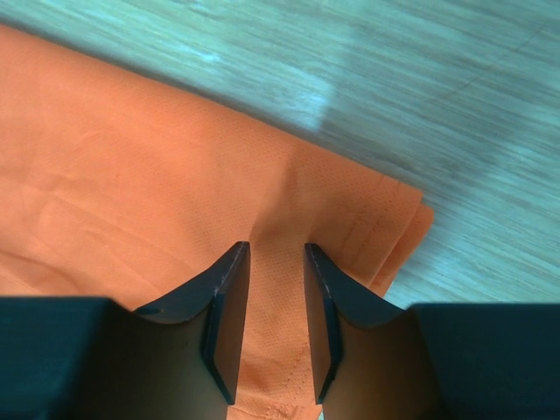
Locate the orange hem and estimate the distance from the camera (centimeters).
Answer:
(278,290), 15.5 centimeters

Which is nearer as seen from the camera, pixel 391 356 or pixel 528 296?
pixel 391 356

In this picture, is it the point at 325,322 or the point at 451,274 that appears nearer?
the point at 325,322

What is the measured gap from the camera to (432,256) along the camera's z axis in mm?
138

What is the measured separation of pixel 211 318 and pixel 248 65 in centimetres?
10.2

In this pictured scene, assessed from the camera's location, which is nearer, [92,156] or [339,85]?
[339,85]

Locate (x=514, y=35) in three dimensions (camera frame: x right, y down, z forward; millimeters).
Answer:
(72, -54, 105)

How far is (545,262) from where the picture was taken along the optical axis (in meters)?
0.125

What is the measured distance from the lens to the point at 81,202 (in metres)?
0.174

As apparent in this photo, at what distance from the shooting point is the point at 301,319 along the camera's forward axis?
15.6 centimetres

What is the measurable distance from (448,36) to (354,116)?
39 mm

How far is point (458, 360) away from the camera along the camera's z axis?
3.2cm

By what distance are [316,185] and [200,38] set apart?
0.245 ft

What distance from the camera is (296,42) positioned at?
12.5 centimetres

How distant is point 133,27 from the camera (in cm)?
14.2

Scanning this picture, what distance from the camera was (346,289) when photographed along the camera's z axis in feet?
0.304

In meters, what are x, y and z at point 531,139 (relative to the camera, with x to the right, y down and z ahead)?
(0.084, -0.023, 0.114)

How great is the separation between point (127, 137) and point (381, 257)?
0.122 metres
